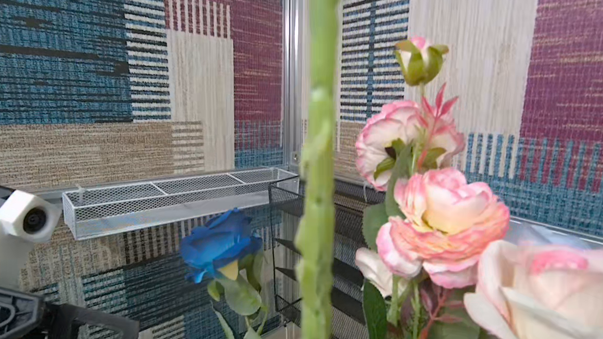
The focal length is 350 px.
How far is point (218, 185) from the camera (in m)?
0.731
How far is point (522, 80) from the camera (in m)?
0.509
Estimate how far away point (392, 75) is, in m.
0.663
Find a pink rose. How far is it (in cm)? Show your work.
Location: (458, 217)
Edge pixels: (427, 272), (463, 175)
Apparent span = sqrt((463 - 427)^2 + (272 - 175)^2) = 103 px
Physical span: about 5.6 cm
Distance from the camera = focal length * physical span / apparent span = 350 * 5.6 / 103 = 19.0 cm
